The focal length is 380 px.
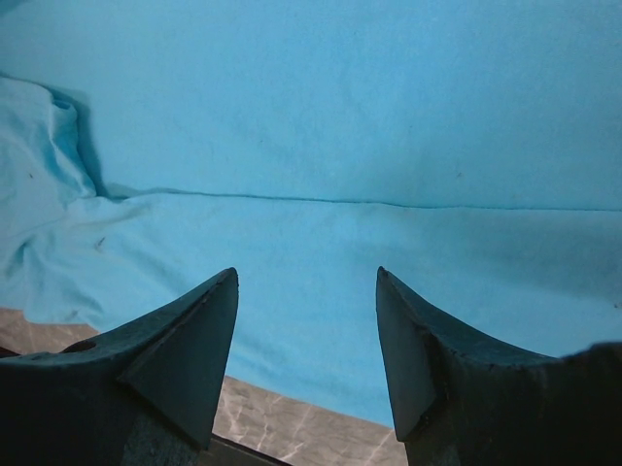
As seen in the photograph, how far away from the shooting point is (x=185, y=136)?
23.1cm

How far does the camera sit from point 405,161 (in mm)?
186

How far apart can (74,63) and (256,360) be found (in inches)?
9.17

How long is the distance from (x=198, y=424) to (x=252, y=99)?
0.532 feet

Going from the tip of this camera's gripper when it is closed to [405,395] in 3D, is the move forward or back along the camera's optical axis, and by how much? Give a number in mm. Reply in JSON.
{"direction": "back", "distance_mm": 55}

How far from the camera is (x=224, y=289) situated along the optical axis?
129 mm

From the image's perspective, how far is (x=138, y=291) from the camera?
0.294m

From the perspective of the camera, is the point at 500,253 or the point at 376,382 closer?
the point at 500,253

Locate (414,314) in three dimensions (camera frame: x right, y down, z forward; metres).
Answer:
(0.024, 0.021, 0.096)

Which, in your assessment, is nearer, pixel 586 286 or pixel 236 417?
pixel 586 286

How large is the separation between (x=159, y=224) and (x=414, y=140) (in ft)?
0.582

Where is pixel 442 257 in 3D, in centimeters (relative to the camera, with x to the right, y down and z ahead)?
(6.3, 1.4, 19.3)

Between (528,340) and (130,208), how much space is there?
251mm

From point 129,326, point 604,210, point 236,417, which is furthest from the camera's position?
point 236,417

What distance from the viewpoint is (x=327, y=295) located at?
0.227 meters

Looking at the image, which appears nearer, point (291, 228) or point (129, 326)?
point (129, 326)

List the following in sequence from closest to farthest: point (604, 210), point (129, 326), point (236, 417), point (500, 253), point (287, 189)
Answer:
point (129, 326) → point (604, 210) → point (500, 253) → point (287, 189) → point (236, 417)

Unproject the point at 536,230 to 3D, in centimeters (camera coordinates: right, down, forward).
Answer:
(9.9, 0.0, 17.2)

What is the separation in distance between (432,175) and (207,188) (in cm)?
13.6

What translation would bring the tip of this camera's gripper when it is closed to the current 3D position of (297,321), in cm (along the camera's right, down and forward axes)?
(-0.8, 3.9, 9.3)

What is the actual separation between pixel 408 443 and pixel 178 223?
0.206m

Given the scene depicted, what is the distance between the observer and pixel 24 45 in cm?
25.9

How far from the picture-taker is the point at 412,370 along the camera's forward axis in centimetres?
8.8

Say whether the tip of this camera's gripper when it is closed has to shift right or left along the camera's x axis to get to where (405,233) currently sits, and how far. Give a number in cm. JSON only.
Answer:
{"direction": "right", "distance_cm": 5.0}

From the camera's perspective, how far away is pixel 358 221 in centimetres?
20.4

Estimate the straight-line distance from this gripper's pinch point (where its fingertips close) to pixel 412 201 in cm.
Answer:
7.5

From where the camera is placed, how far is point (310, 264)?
22.5cm
